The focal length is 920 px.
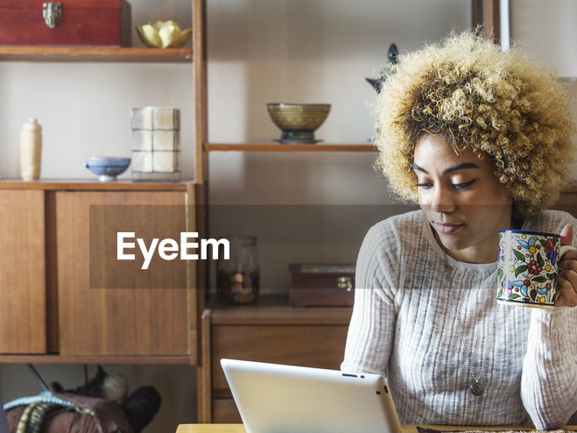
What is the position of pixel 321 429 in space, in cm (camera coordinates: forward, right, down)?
(130, 5, 30)

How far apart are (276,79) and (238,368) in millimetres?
1722

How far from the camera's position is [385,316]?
74.4 inches

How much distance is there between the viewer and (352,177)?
9.51ft

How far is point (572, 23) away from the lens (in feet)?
8.64

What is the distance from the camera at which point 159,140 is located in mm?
2650

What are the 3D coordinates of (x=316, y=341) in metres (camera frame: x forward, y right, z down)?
(2.49, 0.08, 0.34)

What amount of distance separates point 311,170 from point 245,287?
48 centimetres

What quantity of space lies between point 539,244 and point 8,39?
175 centimetres

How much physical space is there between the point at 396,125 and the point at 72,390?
4.51ft

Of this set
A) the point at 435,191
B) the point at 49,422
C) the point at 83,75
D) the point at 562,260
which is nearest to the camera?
the point at 562,260

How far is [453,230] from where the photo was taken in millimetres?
1874

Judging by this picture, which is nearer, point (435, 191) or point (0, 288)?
point (435, 191)

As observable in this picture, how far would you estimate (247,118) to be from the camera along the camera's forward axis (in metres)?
2.88

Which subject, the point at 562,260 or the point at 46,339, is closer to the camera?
the point at 562,260

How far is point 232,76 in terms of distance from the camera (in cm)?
288

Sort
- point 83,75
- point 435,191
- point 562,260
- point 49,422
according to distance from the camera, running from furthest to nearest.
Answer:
1. point 83,75
2. point 49,422
3. point 435,191
4. point 562,260

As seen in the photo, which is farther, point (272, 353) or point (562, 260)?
point (272, 353)

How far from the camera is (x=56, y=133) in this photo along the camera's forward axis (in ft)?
9.42

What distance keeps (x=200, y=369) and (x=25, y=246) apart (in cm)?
58

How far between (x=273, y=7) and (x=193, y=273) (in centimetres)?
90

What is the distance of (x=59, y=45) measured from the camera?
258cm

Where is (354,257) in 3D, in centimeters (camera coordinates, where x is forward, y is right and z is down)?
(290, 20, 13)
